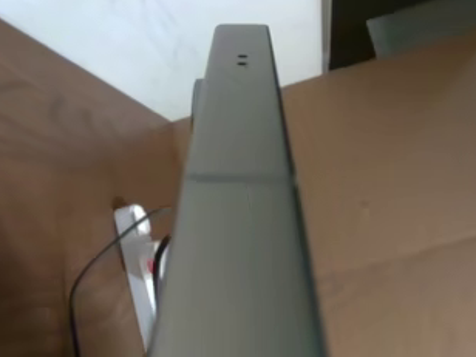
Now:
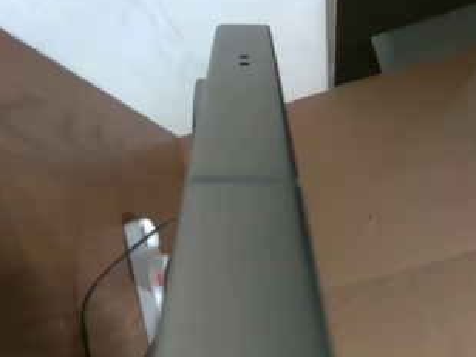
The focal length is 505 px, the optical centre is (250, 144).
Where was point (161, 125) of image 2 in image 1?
[153, 110]
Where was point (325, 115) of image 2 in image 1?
[320, 100]
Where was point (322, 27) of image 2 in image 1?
[317, 9]
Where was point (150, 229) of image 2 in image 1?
[141, 215]
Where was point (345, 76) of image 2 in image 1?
[340, 61]
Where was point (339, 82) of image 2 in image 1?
[333, 67]
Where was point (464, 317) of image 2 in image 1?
[457, 303]
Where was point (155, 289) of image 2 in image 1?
[146, 276]
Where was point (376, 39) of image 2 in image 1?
[371, 23]
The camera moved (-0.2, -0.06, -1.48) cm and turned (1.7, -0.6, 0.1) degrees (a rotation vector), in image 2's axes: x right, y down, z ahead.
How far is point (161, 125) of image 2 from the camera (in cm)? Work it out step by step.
Same point in image 1: (153, 110)
Lens distortion: small
With the camera's turn undone = (153, 110) rotated by (-1.7, 0.6, -0.1) degrees = (159, 125)
Disparity in x = 159 - 161 = -2 px, too small to triangulate
Estimated depth ≈ 103.8 cm
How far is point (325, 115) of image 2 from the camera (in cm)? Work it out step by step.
Same point in image 1: (320, 100)
Lens distortion: small
With the camera's turn undone = (320, 100) rotated by (-1.7, 0.6, -0.1) degrees = (325, 115)
Disparity in x = 325 - 325 = 0 px, too small to triangulate
Estimated depth ≈ 109.1 cm
